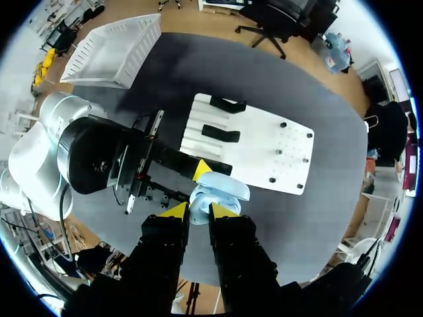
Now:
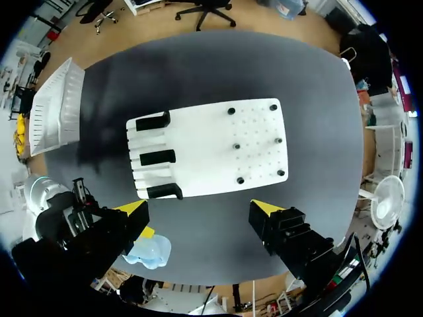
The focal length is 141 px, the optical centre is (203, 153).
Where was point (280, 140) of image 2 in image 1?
[307, 161]
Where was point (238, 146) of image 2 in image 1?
[279, 152]
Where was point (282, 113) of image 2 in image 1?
[313, 143]
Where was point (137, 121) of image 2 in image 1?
[212, 97]
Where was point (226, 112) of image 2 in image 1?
[279, 124]
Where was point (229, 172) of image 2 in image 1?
[267, 169]
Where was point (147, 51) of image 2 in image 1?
[231, 49]
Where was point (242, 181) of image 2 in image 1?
[273, 181]
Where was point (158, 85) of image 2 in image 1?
[234, 79]
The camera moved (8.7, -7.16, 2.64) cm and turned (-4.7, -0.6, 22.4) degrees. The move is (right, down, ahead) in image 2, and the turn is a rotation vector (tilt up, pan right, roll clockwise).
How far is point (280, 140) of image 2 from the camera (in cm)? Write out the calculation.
Match in image 1: (307, 161)
Lens distortion: too large to triangulate
Estimated depth ≈ 22.3 cm
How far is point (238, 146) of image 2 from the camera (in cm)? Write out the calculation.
Match in image 1: (279, 152)
Lens distortion: too large to triangulate
Estimated depth ≈ 22.7 cm
